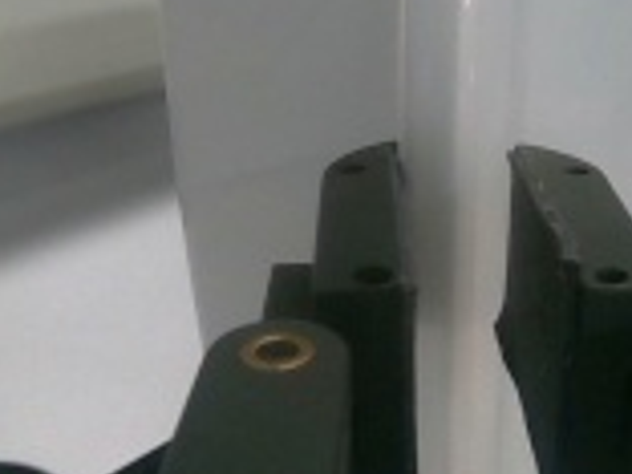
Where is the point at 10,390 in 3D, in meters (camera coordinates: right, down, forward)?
(-0.081, 0.041, 0.242)

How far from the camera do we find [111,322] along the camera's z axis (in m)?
0.268

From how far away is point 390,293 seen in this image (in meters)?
0.081

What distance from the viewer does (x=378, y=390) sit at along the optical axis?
0.082 m

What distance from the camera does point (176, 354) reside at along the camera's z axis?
0.270 meters

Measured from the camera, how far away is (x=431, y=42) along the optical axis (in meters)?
0.110

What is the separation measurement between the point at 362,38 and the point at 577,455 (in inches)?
2.67

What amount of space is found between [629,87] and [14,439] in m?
0.175

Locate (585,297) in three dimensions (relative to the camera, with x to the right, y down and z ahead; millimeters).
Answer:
(25, 6, 78)

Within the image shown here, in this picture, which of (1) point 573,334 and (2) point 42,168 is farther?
(2) point 42,168

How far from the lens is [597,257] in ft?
0.272

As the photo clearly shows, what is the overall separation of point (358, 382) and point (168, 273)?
0.211 meters

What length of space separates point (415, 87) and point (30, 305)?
0.179m

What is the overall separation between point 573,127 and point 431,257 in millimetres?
50

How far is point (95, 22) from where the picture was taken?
0.323 meters

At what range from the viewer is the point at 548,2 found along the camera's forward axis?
13.4cm

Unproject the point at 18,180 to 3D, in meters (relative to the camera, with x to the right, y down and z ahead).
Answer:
(-0.092, -0.018, 0.285)

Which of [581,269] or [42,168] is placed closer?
[581,269]

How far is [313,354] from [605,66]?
0.105 meters

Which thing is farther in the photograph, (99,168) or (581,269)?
(99,168)

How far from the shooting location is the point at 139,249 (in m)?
0.288
